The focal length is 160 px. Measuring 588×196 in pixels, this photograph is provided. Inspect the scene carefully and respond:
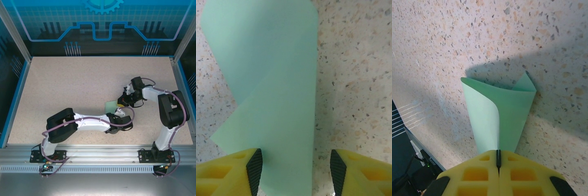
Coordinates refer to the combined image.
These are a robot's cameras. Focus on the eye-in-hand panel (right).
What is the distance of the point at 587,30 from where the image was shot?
0.214 ft

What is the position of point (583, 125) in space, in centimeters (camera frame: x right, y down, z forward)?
(5.0, 1.5, 8.3)

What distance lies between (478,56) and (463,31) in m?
0.023

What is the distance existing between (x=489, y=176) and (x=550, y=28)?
73mm

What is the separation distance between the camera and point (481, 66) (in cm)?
12.9

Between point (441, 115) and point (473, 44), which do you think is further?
point (441, 115)

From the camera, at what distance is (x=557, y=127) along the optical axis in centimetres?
9.7

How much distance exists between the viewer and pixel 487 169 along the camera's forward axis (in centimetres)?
6.8

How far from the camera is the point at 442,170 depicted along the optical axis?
478 millimetres

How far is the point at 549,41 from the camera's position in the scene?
0.261ft

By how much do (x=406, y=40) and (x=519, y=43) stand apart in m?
0.207

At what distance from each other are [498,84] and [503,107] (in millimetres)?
18

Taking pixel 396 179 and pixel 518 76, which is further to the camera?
pixel 396 179

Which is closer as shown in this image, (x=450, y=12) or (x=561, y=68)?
(x=561, y=68)

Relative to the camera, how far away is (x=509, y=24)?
0.306 feet

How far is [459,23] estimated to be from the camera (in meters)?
0.128

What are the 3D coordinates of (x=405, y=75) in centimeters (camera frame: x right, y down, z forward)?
(-17.1, -4.6, 32.9)
